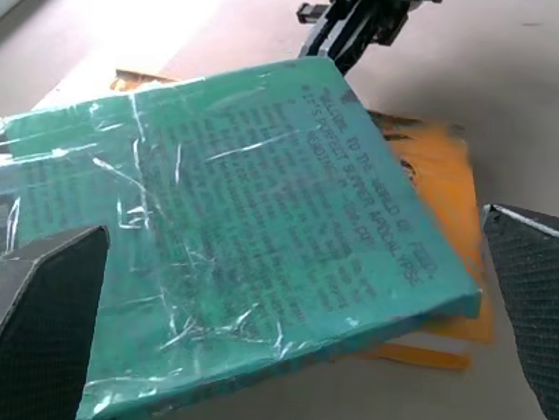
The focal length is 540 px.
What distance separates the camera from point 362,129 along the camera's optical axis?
0.749 ft

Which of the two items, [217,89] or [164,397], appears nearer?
[164,397]

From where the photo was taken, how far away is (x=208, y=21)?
0.372 meters

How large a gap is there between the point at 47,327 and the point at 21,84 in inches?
12.21

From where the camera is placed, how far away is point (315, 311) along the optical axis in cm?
17.3

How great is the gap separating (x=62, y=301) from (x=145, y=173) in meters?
0.126

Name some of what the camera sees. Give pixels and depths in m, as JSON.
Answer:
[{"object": "book", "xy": [179, 248], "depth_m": 0.181}]

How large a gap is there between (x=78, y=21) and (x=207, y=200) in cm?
25.1

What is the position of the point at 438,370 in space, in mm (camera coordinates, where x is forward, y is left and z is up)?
(215, -62, -63)

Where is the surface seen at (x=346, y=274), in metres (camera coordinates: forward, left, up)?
(0.183, -0.022, -0.021)

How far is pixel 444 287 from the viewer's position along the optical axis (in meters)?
0.184

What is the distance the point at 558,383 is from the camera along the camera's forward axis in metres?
0.081

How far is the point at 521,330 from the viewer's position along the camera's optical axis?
92 millimetres

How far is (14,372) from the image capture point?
0.205ft

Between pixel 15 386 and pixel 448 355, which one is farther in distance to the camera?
pixel 448 355

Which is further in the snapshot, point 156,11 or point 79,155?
point 156,11

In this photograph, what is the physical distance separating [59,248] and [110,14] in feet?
1.135

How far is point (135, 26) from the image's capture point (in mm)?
368
